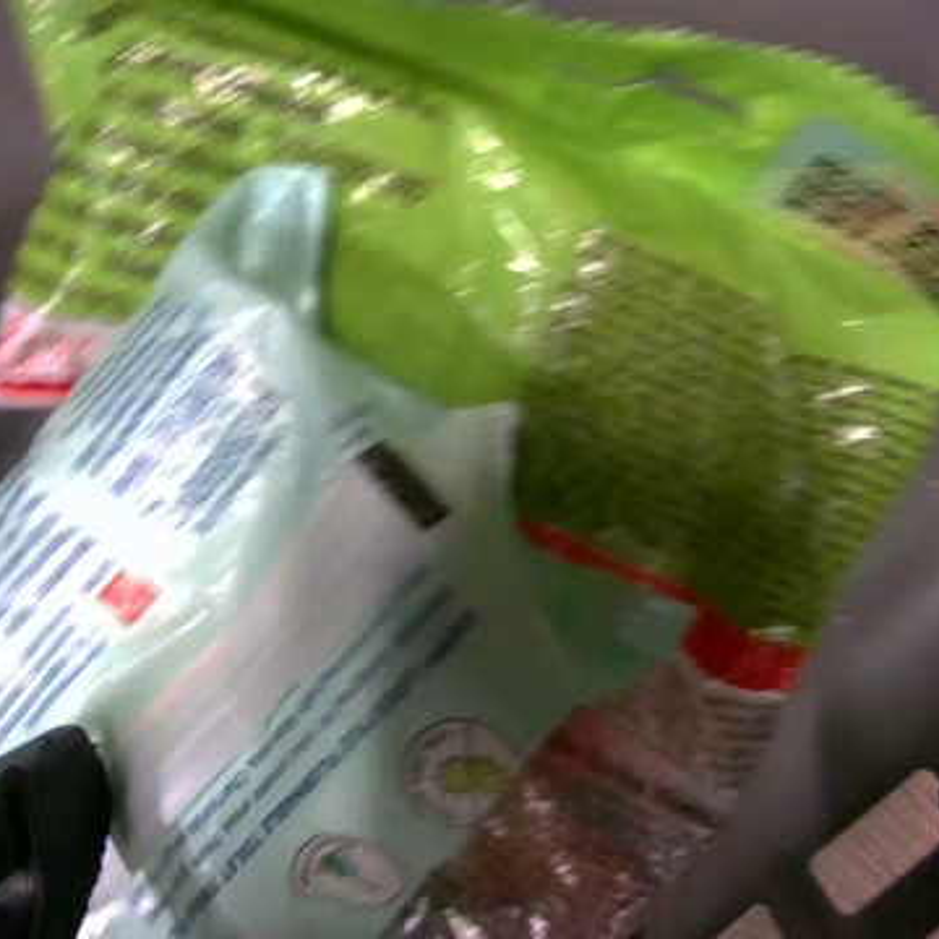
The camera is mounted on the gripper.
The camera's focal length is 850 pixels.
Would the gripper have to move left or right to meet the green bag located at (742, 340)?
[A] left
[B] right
[B] right
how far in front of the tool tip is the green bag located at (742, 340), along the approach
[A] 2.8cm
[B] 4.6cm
[A] 2.8cm
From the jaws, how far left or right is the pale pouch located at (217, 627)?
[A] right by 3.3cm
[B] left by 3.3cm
[B] left by 3.3cm
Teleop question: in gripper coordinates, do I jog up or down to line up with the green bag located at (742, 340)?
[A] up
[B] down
[A] up
